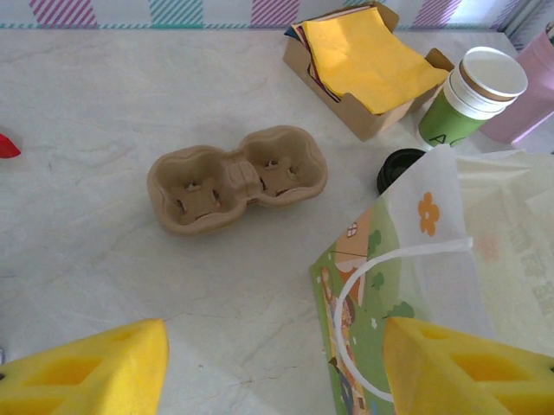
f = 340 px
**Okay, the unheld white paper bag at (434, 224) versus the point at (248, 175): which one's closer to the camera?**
unheld white paper bag at (434, 224)

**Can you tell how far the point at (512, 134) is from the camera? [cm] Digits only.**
56.8

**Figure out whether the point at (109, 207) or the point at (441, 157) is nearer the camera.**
point at (441, 157)

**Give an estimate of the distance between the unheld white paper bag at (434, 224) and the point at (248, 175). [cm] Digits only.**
24.9

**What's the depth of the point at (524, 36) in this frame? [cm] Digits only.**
75.8

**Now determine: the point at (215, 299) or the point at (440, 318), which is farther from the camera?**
point at (215, 299)

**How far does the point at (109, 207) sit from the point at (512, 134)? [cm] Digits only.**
63.7

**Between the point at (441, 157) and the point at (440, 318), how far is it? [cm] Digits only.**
9.1

